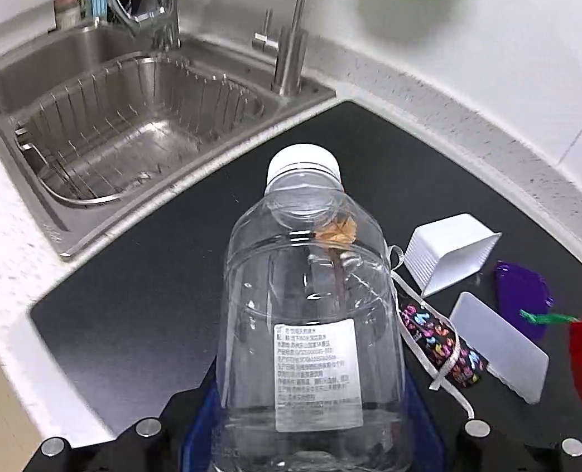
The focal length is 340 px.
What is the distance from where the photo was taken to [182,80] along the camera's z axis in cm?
49.8

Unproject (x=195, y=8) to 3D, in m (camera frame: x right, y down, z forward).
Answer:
(-0.202, -0.479, 0.579)

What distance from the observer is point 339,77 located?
489mm

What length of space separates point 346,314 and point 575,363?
127mm

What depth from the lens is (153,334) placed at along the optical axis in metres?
0.21

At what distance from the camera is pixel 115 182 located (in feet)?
1.68

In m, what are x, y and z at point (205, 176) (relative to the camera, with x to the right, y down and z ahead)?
(-0.080, -0.056, 0.312)

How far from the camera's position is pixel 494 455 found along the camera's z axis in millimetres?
55

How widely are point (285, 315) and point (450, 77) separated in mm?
439

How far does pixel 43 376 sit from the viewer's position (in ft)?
0.58

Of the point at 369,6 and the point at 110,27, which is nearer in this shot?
the point at 369,6

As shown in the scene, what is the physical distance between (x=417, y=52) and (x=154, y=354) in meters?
0.46

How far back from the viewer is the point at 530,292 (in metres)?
0.27

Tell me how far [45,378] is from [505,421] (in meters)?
0.34

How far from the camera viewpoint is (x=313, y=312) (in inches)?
3.33

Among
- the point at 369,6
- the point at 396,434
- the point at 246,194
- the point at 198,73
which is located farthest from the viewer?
the point at 198,73

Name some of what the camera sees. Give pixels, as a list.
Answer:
- clear bottle [310, 318]

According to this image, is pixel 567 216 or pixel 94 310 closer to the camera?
pixel 94 310
